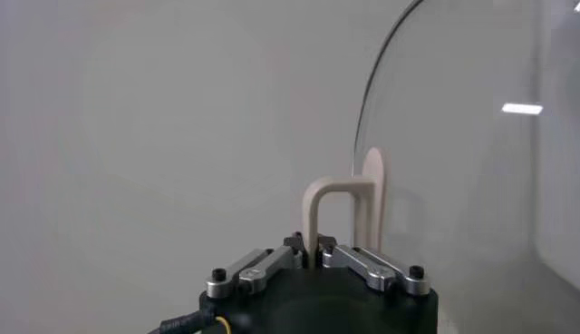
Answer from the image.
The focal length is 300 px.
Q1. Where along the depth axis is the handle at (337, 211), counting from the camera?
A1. 0.611 metres

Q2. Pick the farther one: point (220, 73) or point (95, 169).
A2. point (95, 169)

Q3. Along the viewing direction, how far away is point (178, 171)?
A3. 0.658 metres

